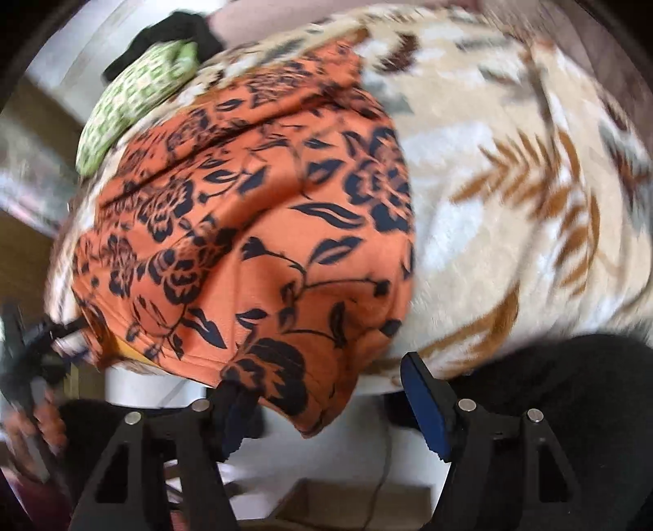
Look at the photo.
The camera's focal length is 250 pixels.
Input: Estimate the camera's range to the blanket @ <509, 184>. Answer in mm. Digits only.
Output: 130
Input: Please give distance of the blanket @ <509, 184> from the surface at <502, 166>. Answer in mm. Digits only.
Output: 16
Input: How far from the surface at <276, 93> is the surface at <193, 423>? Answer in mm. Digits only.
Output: 287
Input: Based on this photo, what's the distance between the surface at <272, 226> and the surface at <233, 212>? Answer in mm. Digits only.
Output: 36
